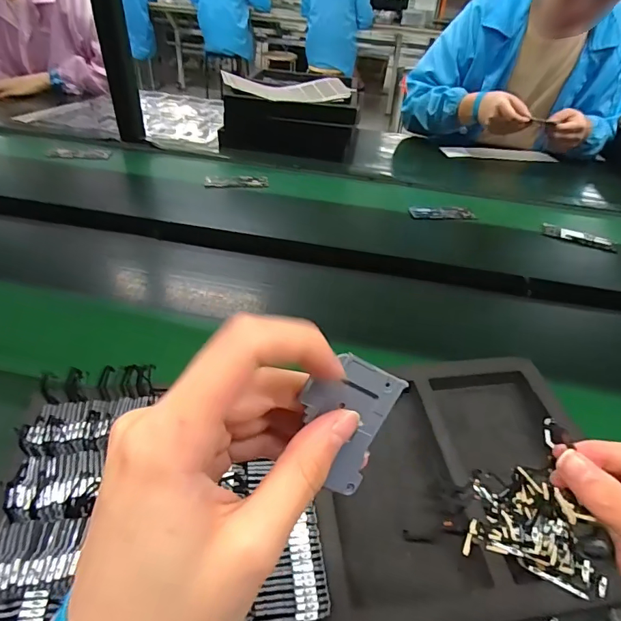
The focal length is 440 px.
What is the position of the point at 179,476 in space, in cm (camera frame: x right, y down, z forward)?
(-3.5, 4.4, 11.6)

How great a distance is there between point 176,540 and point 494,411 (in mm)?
388

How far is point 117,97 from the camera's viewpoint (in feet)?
2.888

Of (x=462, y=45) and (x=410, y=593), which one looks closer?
(x=410, y=593)

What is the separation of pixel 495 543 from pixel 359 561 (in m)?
0.102

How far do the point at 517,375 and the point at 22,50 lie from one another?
1435 millimetres

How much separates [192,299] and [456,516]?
39.4 centimetres

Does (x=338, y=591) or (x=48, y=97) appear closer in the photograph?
(x=338, y=591)

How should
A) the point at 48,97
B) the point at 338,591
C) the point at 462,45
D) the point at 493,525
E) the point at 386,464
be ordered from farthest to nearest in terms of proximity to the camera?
the point at 48,97 → the point at 462,45 → the point at 386,464 → the point at 493,525 → the point at 338,591

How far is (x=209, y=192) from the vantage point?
3.206ft

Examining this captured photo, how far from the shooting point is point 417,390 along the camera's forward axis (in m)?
0.420

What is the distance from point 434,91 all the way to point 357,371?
1.080 metres

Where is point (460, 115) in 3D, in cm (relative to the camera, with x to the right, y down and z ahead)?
(34.4, -44.8, 100.1)

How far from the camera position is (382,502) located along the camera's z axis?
36.5 centimetres

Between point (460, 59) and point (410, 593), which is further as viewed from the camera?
point (460, 59)

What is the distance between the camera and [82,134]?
102.1 centimetres

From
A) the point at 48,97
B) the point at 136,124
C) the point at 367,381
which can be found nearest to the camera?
the point at 367,381

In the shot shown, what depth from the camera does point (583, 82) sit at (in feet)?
3.332

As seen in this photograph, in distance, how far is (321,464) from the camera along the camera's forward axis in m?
0.143

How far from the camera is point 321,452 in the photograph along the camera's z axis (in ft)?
0.473

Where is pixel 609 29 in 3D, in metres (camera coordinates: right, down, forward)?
(0.662, -0.621, 0.965)

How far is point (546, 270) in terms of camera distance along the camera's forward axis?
985 millimetres

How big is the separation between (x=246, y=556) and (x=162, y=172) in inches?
36.99
